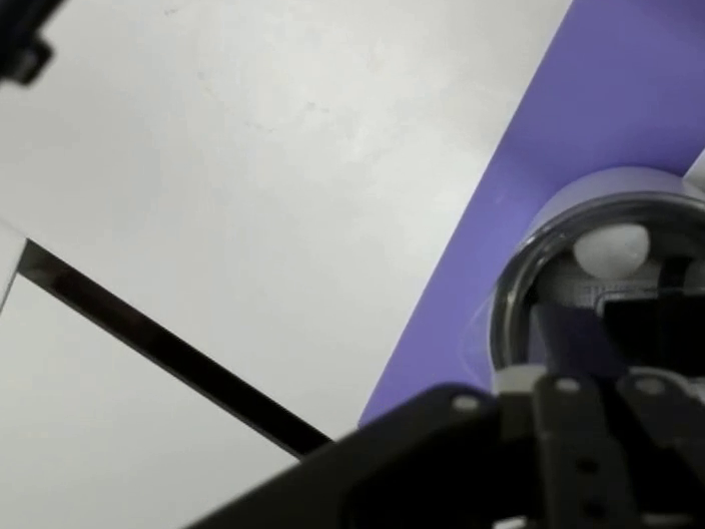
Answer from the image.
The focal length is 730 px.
- How far do you reckon the surface at (x=131, y=197) is from the surface at (x=51, y=509)? (in mm) Leave out the unit.
= 181
- Distance of the surface at (x=485, y=19) from the lens? (in mm) Leave out the unit.
= 287
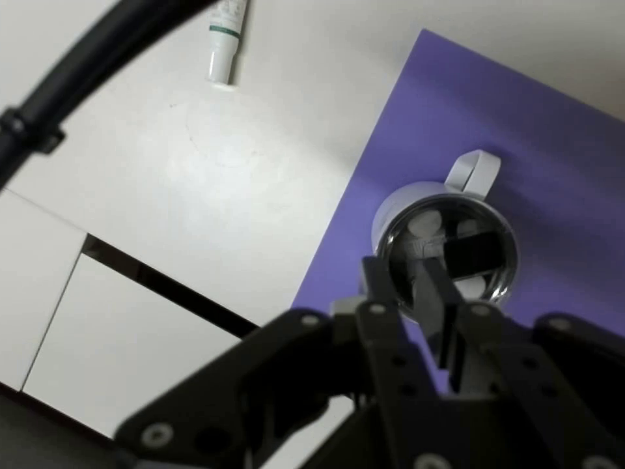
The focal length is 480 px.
- How far do you reckon the surface at (x=176, y=129) is from the surface at (x=331, y=97)? (in mm) Leave out the unit.
= 129
- Distance of the surface at (x=176, y=129) from the lens? (in mm) Leave out the unit.
= 389
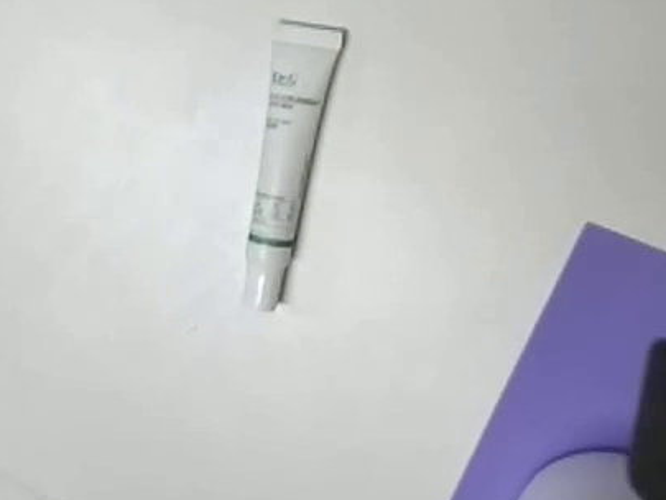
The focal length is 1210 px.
- How far do you reckon the surface at (x=497, y=193) is from the surface at (x=203, y=203)? (in mm) Leave out the unit.
= 145
- Distance of the surface at (x=203, y=203) from the lens? (in mm) Leave out the unit.
= 626
